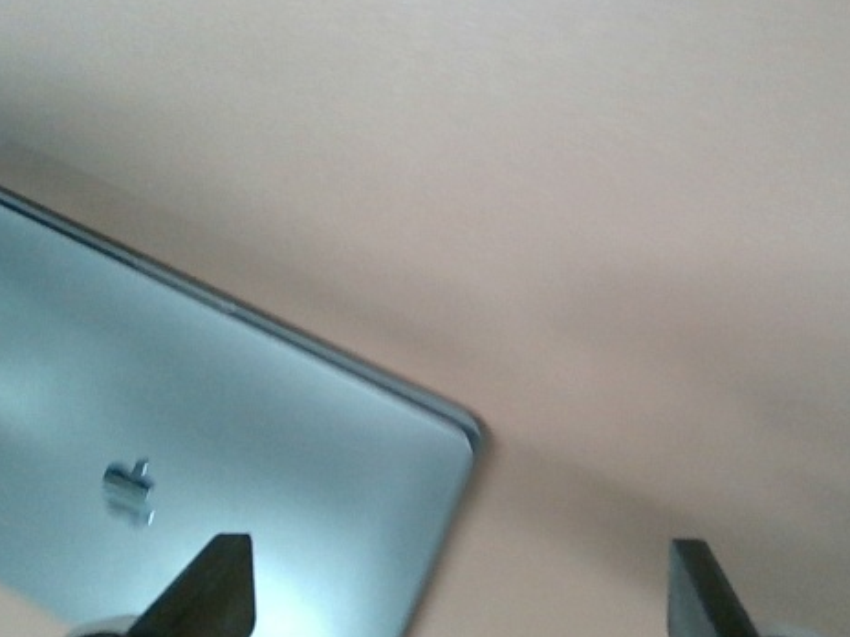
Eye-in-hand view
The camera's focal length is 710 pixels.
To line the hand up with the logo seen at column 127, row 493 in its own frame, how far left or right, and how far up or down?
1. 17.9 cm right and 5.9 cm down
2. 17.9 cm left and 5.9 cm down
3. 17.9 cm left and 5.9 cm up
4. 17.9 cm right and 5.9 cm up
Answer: 2
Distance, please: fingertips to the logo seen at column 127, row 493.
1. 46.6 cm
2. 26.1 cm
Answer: 2
